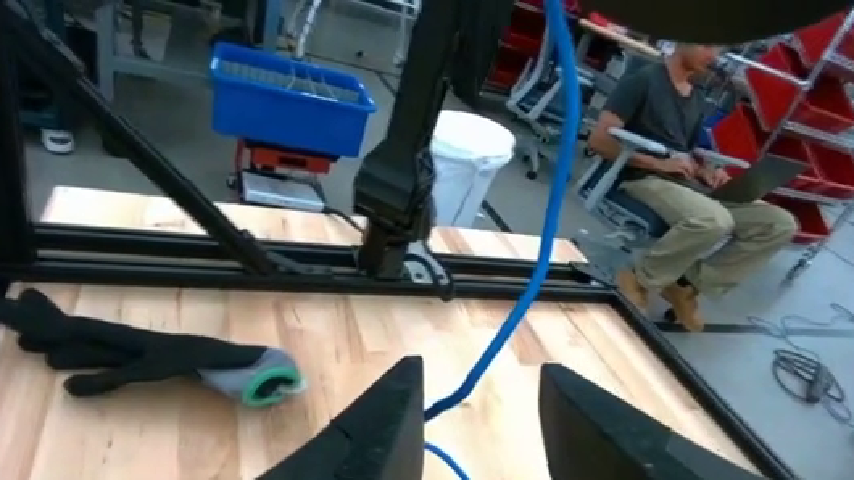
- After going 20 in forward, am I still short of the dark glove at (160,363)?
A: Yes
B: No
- B
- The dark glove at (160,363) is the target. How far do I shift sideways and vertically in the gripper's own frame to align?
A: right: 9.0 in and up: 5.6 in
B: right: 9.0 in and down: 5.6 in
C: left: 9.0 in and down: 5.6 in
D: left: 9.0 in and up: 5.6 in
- C
